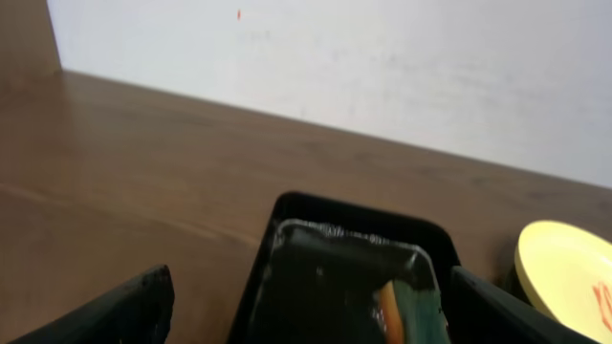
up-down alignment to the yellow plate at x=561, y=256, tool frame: 0.174 m down
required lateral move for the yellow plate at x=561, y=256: right
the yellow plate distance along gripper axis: 0.209 m
